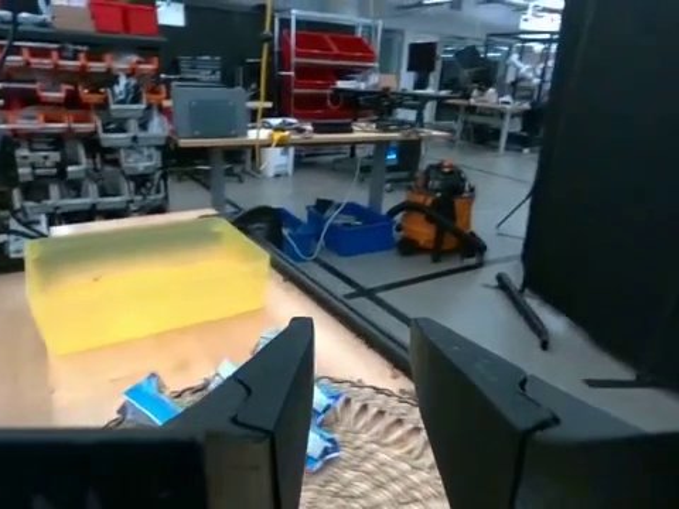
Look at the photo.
Between pixel (x=10, y=86) and pixel (x=358, y=365), the greater distance from the camera belongs to pixel (x=10, y=86).
The range from the camera to pixel (x=389, y=37) is 17 feet.
The vector from pixel (x=466, y=296) to pixel (x=617, y=176) has a length of 3 feet.
Pixel (x=635, y=89) is at a depth of 6 feet.
Of pixel (x=466, y=296) and pixel (x=617, y=176), the camera is closer to pixel (x=617, y=176).
